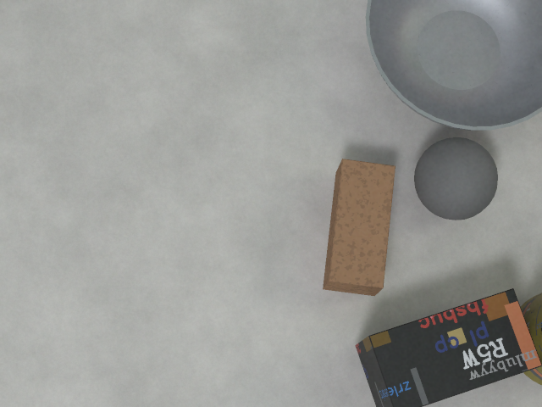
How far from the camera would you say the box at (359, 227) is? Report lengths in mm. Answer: roughly 870 mm
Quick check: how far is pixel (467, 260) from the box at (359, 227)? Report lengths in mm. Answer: roughly 107 mm
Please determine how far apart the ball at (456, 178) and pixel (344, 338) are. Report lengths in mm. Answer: roughly 157 mm
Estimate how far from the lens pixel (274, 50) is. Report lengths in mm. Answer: roughly 948 mm
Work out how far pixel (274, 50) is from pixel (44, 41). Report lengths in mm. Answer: roughly 194 mm
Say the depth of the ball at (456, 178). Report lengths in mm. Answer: roughly 864 mm
